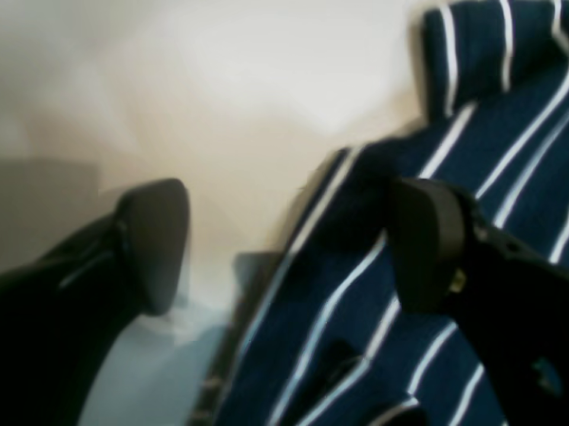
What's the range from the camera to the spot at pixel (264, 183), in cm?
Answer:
About 12.3cm
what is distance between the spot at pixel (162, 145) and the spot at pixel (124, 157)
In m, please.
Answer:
About 0.014m
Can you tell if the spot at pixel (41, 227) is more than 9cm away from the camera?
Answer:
Yep
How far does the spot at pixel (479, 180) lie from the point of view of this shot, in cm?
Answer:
About 11.6cm
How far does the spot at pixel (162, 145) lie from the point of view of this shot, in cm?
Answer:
About 11.9cm
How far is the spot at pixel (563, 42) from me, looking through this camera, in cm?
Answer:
About 13.2cm
